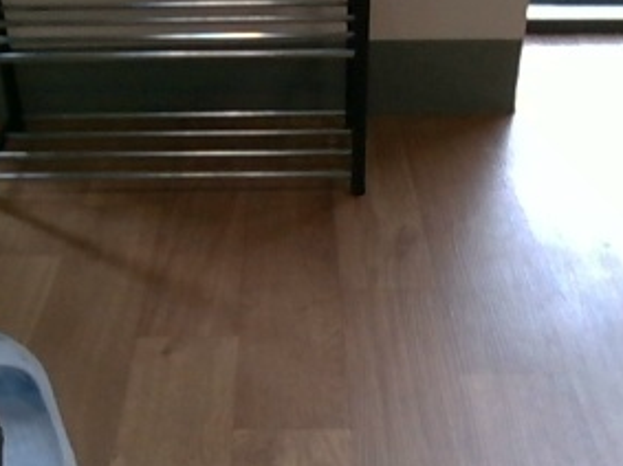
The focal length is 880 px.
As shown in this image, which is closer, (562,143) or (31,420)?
(31,420)

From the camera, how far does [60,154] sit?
46.66 inches

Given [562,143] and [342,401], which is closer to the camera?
[342,401]

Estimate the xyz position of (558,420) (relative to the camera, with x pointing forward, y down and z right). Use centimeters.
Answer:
(80.4, 17.2, 22.5)

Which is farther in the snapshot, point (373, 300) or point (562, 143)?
point (562, 143)

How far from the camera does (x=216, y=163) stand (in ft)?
3.942

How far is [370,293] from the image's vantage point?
96.5 centimetres

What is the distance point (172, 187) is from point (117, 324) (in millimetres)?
291

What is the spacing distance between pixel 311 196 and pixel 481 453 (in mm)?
469

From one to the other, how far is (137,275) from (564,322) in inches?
18.47

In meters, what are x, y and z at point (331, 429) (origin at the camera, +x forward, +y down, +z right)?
(0.790, 0.178, 0.018)

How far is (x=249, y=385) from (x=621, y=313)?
1.336 ft

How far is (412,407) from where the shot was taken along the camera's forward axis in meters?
0.816

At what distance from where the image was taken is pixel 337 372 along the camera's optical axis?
855 mm

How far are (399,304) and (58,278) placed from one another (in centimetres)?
38.3

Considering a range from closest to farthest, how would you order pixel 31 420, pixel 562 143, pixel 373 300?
pixel 31 420 → pixel 373 300 → pixel 562 143

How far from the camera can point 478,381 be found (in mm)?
846

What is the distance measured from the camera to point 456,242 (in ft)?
3.460

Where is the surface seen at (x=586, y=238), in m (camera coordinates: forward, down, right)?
(1.068, 0.007, 0.333)

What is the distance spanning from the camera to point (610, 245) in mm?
1054

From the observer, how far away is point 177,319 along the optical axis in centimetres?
92.2

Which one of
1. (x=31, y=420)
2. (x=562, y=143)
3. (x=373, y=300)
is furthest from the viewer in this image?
(x=562, y=143)

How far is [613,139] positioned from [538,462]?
26.62 inches
